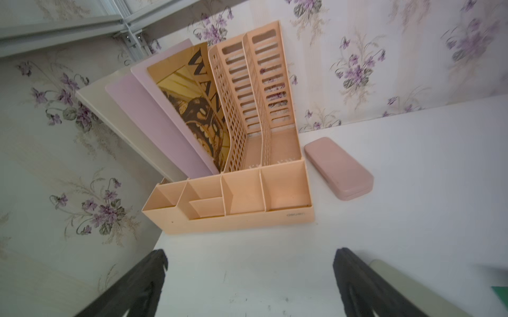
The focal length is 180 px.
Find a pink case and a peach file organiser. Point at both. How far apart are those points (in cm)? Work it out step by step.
Pink case: at (350, 180), depth ~ 33.2 cm
Peach file organiser: at (276, 182), depth ~ 33.7 cm
Difference in the image plane ~ 13.8 cm
Depth difference = 33.7 - 33.2 = 0.5 cm
Distance = sqrt(difference in the image plane**2 + depth difference**2) = sqrt(13.8**2 + 0.5**2) = 13.8 cm
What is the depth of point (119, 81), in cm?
26.3
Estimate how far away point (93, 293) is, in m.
0.321
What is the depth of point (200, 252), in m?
0.348
